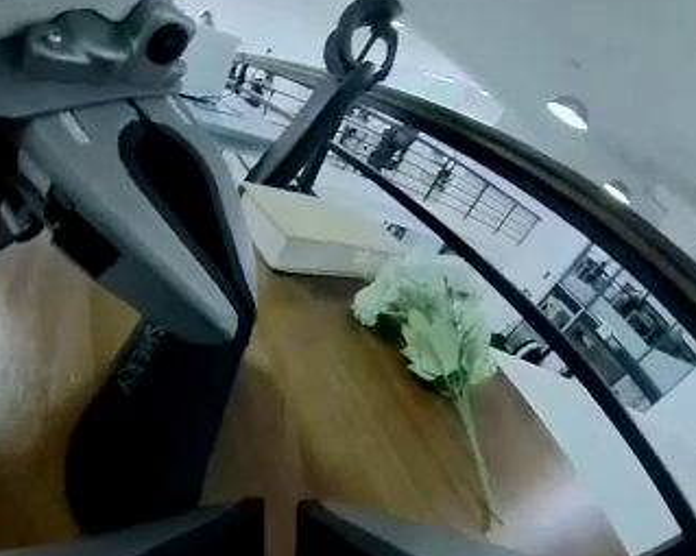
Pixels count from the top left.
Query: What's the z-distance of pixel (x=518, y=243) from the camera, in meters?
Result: 6.118 m.
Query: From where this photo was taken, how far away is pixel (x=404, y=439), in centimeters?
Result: It's 25.1 cm away.
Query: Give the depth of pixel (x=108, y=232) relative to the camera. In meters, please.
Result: Approximately 0.085 m.
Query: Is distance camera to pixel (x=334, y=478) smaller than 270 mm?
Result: Yes
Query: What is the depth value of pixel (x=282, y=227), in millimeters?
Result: Somewhere near 366 mm.
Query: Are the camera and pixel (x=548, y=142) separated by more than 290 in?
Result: No
